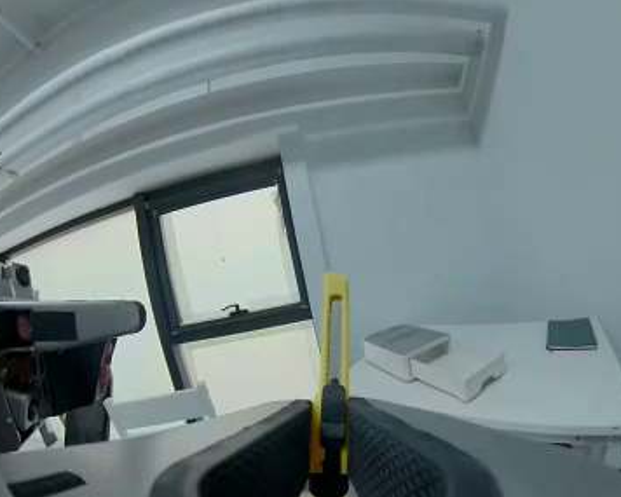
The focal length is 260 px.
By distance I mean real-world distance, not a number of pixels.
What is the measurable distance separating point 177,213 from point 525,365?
5.964 ft

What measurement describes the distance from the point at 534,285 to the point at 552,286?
0.353 ft

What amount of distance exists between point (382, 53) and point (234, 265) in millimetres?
1360

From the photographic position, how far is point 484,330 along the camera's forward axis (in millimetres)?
843

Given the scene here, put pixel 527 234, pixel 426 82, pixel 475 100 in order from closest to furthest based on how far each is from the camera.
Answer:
pixel 527 234, pixel 475 100, pixel 426 82

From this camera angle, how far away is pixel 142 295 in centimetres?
149.5

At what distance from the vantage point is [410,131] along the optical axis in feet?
4.08

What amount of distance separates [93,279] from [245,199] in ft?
3.86

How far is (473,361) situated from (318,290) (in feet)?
2.35

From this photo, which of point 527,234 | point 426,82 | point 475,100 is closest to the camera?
point 527,234

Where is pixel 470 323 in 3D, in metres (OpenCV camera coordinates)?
(0.812, 0.377, 1.164)

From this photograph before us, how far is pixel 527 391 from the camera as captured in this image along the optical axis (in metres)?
0.43

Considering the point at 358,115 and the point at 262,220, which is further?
the point at 262,220

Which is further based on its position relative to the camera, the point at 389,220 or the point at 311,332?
the point at 311,332

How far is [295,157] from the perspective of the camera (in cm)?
121.1

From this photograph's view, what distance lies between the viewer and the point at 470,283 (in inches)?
46.45

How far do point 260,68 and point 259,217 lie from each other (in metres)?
0.78

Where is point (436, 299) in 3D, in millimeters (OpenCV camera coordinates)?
(619, 245, 1184)

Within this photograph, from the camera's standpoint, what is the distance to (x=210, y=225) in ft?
5.07

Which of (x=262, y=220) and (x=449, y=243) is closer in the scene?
(x=449, y=243)

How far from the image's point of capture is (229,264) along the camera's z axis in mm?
1536

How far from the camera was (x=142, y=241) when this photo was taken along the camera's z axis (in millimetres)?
1468

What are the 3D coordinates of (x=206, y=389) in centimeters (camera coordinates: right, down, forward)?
(-33.4, 43.7, 74.0)
